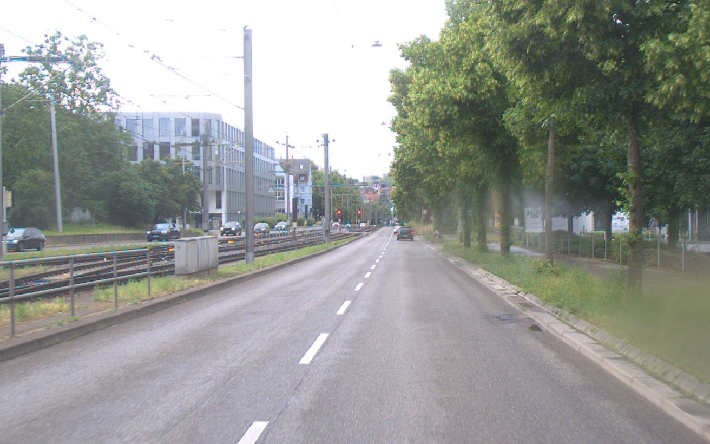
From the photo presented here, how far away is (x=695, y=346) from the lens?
30.7 ft

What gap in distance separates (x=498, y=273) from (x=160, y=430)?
18756 mm

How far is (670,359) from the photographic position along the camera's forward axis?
8.72m

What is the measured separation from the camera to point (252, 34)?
3093 cm

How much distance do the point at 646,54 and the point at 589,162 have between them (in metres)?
27.1

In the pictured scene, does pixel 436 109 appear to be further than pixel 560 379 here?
Yes

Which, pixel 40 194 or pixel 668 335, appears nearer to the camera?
pixel 668 335

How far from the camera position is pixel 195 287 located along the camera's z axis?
802 inches

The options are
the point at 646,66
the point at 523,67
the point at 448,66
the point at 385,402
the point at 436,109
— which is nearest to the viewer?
the point at 385,402

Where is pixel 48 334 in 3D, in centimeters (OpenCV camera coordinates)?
(-388, 137, 1149)

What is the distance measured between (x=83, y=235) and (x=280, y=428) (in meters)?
69.7

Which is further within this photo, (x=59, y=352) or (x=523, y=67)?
(x=523, y=67)

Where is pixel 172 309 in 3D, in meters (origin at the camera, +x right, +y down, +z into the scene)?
(-3.38, 1.55, 16.57)

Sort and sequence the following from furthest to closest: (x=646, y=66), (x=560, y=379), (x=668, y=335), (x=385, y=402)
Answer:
(x=646, y=66) → (x=668, y=335) → (x=560, y=379) → (x=385, y=402)

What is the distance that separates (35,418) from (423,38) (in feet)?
91.5

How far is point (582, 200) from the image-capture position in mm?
42133

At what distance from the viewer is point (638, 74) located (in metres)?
13.8

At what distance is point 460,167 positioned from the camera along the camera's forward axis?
40.4 meters

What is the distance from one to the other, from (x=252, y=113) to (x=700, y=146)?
50.1 ft

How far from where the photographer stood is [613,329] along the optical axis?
11050mm

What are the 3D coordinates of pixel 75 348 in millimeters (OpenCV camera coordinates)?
(-3478, 1511, 11228)

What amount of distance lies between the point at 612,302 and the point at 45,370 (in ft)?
28.0

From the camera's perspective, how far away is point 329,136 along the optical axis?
6370 cm
